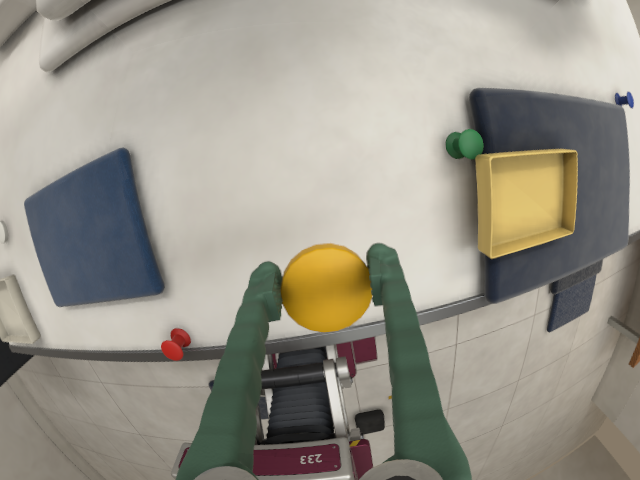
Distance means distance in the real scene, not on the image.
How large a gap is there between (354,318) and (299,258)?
0.051m

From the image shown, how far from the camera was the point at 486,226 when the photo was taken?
1.081 feet

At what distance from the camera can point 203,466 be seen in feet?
0.151

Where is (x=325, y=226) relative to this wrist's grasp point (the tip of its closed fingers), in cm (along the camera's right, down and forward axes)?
(0.5, -3.9, 21.5)

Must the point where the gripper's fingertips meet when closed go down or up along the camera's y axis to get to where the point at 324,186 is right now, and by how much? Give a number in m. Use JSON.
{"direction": "up", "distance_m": 0.093}

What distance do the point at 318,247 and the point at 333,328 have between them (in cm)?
5.2

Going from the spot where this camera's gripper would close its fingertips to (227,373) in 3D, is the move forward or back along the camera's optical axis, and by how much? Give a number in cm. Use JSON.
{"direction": "back", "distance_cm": 9.1}

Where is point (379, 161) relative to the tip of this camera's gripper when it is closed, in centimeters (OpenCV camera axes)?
(7.9, -12.8, 19.4)

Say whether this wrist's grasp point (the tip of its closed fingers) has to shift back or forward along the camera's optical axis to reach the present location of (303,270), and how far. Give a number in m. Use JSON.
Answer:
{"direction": "back", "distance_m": 0.018}

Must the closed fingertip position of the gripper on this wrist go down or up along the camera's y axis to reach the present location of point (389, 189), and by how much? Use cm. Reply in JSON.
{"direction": "up", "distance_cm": 9.1}

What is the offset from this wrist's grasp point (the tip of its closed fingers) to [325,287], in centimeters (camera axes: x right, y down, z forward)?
(0.0, 0.7, -1.5)

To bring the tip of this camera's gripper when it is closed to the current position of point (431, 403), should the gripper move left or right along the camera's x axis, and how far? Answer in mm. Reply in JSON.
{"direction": "right", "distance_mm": 24}

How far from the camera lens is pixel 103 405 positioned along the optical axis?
1.464m

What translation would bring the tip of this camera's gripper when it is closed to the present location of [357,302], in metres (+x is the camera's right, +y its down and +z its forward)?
(0.019, 0.017, -0.011)

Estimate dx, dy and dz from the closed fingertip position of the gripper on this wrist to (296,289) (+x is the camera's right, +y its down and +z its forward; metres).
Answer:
(-0.016, 0.008, -0.016)

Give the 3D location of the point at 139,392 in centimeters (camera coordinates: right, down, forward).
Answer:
(-122.1, 103.1, 140.3)

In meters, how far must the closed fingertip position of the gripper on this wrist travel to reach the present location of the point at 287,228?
0.223

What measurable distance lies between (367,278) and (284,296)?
1.95 inches

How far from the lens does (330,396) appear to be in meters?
0.492

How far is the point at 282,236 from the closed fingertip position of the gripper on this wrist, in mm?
225
